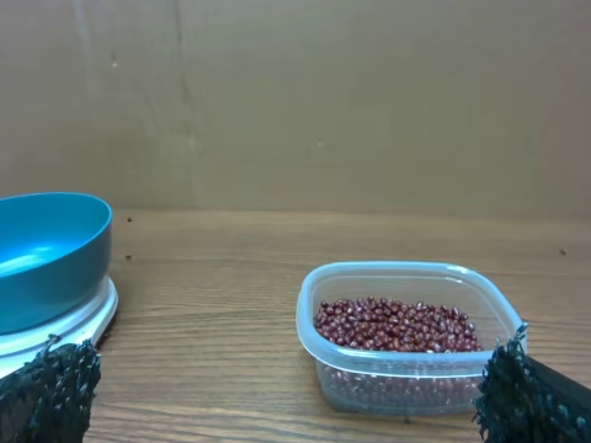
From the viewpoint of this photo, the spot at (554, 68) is 52.9 centimeters away.
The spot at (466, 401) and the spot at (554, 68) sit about 47.5 centimeters from each other.
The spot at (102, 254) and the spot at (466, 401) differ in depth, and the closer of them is the spot at (466, 401).
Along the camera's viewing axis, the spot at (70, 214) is 41.5 centimeters out.
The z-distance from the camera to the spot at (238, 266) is 48.4 centimeters.
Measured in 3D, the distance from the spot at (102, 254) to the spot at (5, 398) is 30.9 centimeters.
